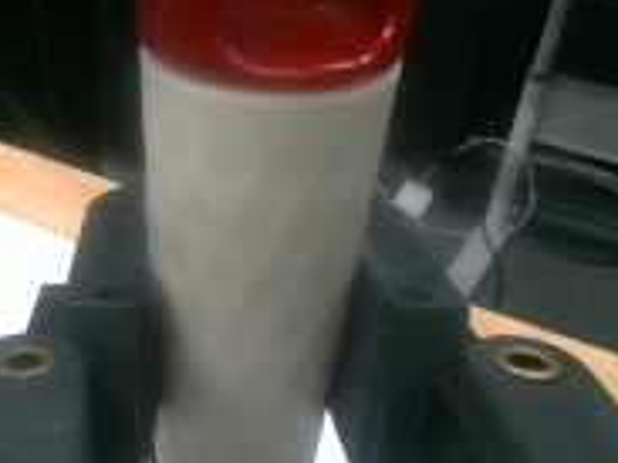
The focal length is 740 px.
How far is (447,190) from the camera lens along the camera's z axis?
1.802 metres

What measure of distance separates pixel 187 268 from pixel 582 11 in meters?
1.565

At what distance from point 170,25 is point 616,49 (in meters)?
1.592

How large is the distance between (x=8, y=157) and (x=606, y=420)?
0.560 m

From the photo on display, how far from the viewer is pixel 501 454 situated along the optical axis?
6.7cm

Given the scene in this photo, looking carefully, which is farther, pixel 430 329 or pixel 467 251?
pixel 467 251

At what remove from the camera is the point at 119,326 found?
75mm

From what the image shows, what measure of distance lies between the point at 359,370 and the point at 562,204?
6.393ft

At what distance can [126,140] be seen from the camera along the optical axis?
1.553m

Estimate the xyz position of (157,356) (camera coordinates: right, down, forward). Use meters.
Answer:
(-0.018, 0.015, 0.087)

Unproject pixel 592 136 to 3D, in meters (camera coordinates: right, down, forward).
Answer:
(0.560, -0.192, 1.606)

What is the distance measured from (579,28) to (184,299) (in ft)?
5.154

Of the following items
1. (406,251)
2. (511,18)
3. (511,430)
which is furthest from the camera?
(511,18)

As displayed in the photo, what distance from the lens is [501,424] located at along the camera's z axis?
68mm

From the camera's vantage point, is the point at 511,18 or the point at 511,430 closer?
the point at 511,430

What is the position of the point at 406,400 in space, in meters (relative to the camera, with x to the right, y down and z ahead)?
(0.010, 0.018, 0.082)

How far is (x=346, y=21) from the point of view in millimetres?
73

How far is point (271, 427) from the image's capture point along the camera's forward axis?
3.53 inches

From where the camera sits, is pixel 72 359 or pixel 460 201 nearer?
pixel 72 359

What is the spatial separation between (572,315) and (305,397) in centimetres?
158.4

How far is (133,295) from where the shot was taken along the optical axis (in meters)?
0.076

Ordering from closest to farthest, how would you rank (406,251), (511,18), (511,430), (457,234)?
(511,430)
(406,251)
(511,18)
(457,234)

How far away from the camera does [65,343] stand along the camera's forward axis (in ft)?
0.236
